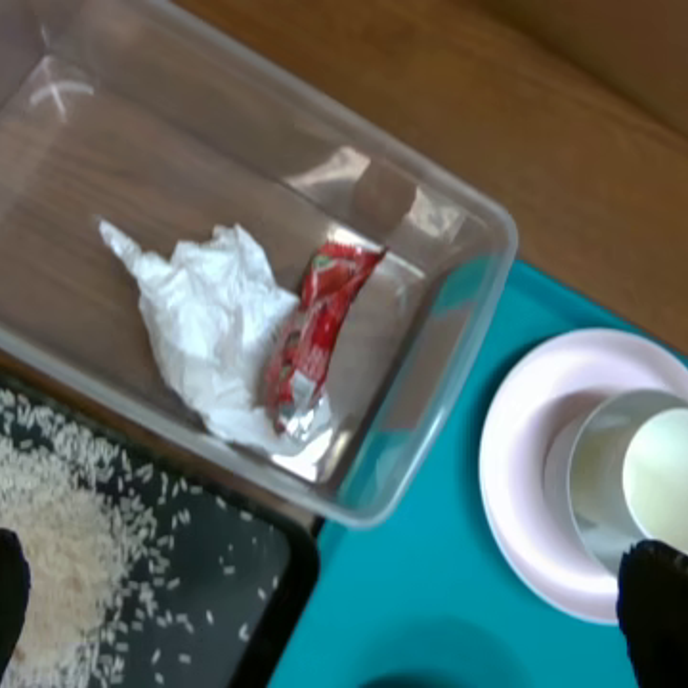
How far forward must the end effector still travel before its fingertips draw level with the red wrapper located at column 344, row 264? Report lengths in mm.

308 mm.

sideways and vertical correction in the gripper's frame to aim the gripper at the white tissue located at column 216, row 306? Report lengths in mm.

Left: 61 mm and down: 61 mm.

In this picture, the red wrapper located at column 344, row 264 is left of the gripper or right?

Right.

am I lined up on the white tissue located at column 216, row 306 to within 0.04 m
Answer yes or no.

No.

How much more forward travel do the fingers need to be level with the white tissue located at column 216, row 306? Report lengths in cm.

25.1 cm.

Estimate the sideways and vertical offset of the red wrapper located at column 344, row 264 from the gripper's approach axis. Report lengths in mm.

Right: 12 mm and down: 55 mm.

